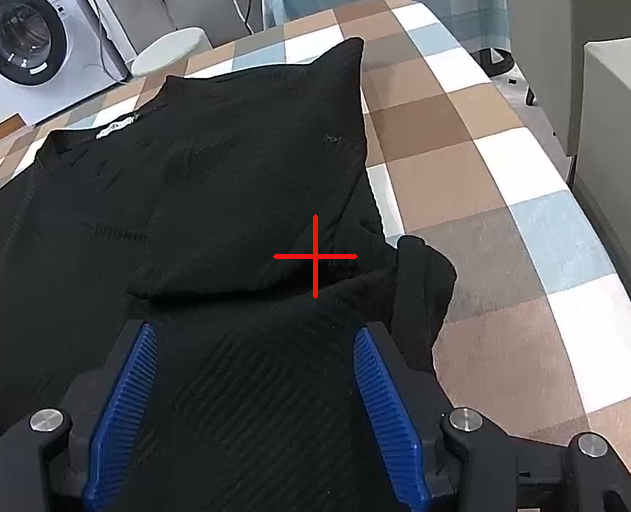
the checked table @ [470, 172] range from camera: 274 millimetres.
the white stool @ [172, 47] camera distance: 1376 millimetres.
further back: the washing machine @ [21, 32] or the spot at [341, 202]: The washing machine @ [21, 32].
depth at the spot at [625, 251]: 261 millimetres.
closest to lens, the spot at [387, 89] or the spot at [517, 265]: The spot at [517, 265].
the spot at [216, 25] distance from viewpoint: 1462 millimetres.
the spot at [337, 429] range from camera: 182 millimetres.
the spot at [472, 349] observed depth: 205 millimetres.
